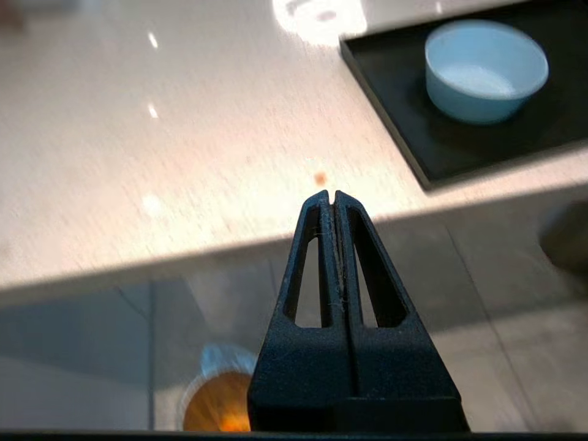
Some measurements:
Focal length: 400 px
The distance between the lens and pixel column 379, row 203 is 0.378 meters.
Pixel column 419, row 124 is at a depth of 0.429 meters.
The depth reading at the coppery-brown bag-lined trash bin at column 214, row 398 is 0.874 meters.
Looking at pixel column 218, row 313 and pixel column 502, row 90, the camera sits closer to pixel column 502, row 90.
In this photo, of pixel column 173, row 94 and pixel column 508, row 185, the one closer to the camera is pixel column 508, row 185.
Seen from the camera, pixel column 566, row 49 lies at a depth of 0.497 meters.
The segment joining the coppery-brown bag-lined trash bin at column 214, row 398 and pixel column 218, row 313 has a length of 0.329 meters.
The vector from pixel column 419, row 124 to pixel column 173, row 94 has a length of 0.286 meters.
